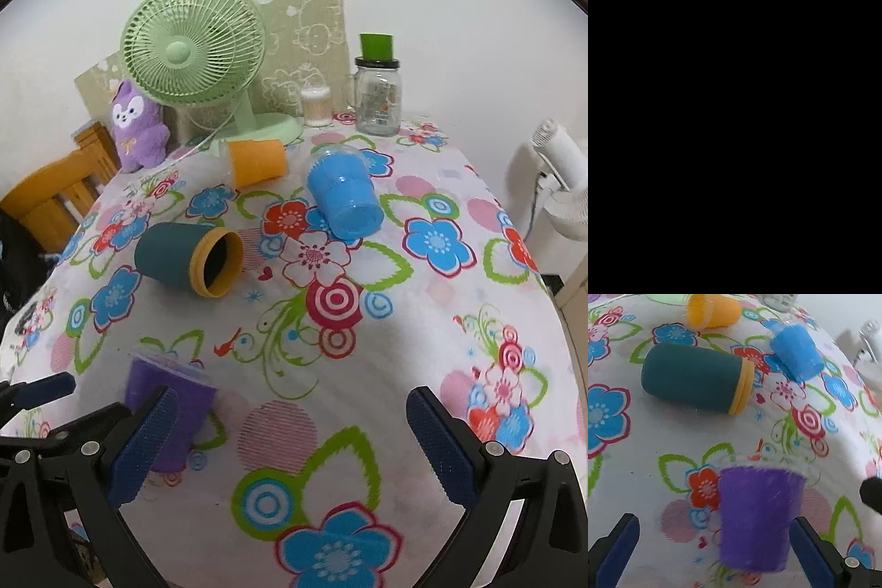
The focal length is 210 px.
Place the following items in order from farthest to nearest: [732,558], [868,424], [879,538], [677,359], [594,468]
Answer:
[868,424]
[879,538]
[677,359]
[594,468]
[732,558]

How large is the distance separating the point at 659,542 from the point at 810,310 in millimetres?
788

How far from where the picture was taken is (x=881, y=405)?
1138 millimetres

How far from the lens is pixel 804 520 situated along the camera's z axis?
0.107 m

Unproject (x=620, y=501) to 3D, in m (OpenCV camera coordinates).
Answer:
(-0.099, 0.052, 0.160)

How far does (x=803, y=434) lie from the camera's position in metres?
0.257

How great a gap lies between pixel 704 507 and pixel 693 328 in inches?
11.18

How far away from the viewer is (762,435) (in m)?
0.237

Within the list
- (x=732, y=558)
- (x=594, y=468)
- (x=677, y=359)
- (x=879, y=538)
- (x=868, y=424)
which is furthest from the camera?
(x=868, y=424)

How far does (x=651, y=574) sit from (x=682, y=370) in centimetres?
18.5

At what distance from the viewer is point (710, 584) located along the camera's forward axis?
147mm

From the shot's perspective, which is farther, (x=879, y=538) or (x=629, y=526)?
(x=879, y=538)

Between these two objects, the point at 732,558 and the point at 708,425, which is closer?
the point at 732,558

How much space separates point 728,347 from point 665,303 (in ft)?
0.611

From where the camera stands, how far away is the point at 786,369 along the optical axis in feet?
1.042

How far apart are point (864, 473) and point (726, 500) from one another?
0.222 metres

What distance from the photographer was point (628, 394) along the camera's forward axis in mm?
216

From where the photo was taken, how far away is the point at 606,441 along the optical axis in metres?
0.181

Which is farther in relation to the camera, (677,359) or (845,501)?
(845,501)

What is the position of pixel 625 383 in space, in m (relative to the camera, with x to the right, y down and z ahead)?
(-0.128, -0.071, 0.222)

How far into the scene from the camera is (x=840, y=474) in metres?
0.246

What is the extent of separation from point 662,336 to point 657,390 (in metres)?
0.140

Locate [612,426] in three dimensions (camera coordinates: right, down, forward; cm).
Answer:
(-12.4, -1.7, 19.1)
